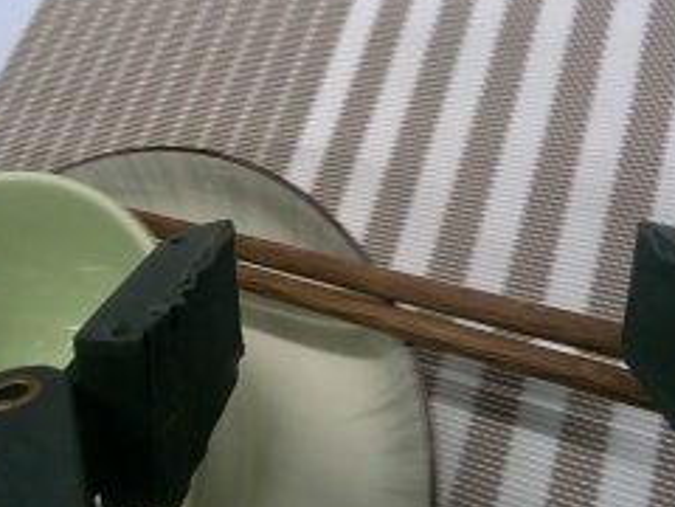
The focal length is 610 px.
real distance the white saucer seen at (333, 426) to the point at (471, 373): 0.040 m
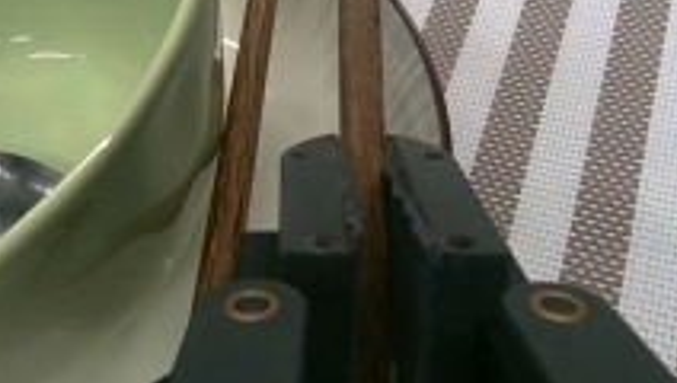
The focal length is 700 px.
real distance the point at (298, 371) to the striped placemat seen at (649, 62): 0.138 m
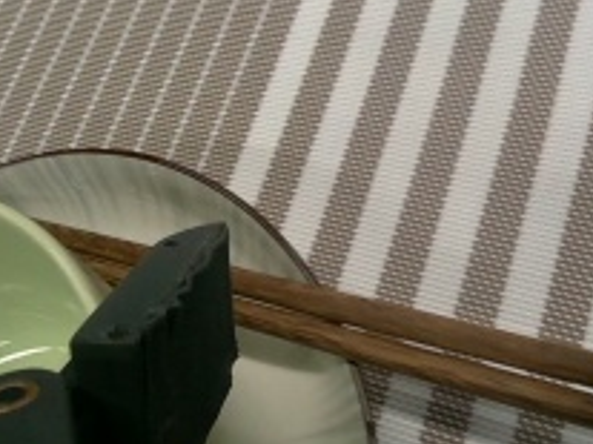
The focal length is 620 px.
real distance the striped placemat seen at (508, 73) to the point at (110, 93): 0.138 m
